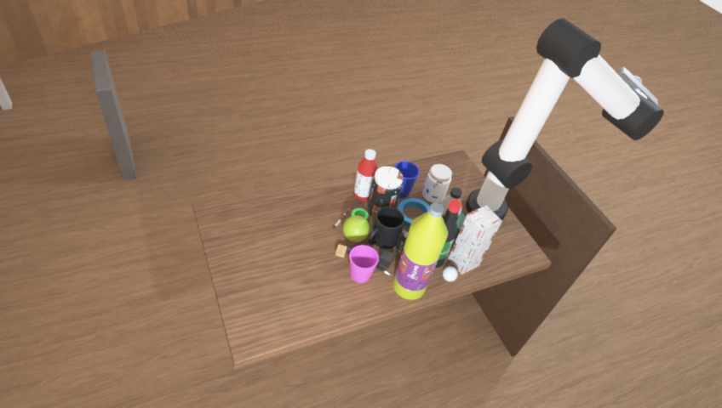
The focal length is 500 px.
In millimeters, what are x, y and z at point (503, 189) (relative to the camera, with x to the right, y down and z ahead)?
(410, -40, 1431)

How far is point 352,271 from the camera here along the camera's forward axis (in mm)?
1281

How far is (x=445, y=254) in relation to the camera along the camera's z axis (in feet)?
4.38

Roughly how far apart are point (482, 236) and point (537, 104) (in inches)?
13.94

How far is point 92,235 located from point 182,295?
513 mm

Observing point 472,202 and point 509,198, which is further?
point 509,198

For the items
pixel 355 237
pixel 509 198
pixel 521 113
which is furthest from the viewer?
pixel 509 198

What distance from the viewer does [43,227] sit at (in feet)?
7.02

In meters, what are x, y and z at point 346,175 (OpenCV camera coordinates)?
(-0.047, -0.090, 1.572)

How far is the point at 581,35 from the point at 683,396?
164.8cm

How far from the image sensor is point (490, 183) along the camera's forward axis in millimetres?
1431

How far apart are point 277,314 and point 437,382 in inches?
36.78

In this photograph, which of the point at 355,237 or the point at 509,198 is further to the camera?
the point at 509,198

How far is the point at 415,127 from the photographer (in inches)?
115.36

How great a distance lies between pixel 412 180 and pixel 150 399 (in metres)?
1.18

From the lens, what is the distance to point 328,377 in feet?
6.08

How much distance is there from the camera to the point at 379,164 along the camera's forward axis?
2676 millimetres

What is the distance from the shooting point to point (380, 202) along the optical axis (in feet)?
4.62

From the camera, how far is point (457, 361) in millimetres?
1962

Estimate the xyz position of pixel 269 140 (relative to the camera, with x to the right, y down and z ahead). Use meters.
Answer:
(-0.495, -0.343, 2.693)

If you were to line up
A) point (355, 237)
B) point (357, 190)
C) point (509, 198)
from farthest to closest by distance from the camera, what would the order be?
point (509, 198) → point (357, 190) → point (355, 237)

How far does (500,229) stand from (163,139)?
1863 millimetres
